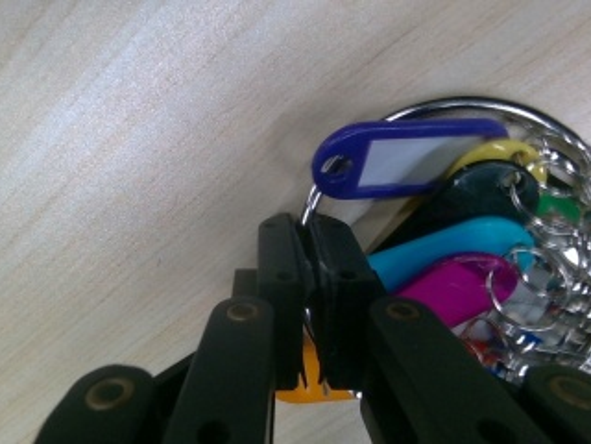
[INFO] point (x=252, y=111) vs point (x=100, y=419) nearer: point (x=100, y=419)
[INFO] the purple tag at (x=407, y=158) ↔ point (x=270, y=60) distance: 4.0cm
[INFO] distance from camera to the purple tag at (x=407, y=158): 8.6cm
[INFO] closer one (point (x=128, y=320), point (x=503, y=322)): point (x=503, y=322)
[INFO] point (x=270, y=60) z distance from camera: 9.5cm
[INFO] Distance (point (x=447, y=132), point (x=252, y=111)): 4.5cm
